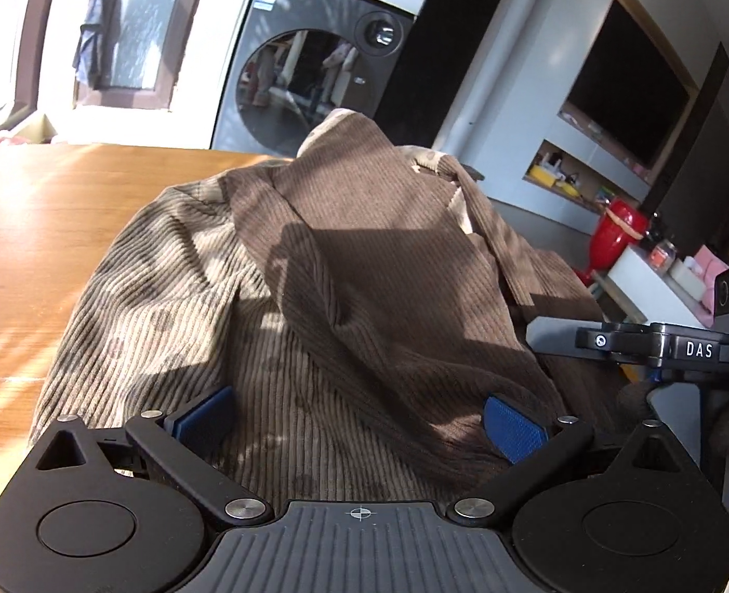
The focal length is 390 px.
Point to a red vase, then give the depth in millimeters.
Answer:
(615, 231), 1623 millimeters

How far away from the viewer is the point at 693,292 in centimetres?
141.3

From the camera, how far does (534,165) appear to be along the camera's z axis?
253.3 cm

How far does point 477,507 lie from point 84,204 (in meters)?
0.287

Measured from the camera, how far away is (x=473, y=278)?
0.213 metres

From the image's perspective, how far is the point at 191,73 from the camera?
116.7cm

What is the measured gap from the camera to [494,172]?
232.6cm

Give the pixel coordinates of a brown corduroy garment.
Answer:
[336,269]

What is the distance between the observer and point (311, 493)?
12.4cm

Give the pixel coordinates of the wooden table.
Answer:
(36, 229)

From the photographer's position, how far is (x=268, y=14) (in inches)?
41.63

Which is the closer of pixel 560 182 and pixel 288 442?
pixel 288 442

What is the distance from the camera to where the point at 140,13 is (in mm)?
949

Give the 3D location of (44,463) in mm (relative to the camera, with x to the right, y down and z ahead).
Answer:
(-72, 38, 59)

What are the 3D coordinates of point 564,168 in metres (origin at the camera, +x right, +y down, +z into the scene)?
(1.570, -1.006, 2.652)

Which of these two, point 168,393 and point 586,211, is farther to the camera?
point 586,211

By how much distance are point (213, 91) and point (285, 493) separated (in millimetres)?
1484

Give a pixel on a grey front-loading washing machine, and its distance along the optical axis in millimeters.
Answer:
[305,66], 1234 millimeters

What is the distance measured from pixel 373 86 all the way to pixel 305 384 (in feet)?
4.849

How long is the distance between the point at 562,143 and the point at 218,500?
9.527ft

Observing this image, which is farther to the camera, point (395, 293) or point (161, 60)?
point (161, 60)
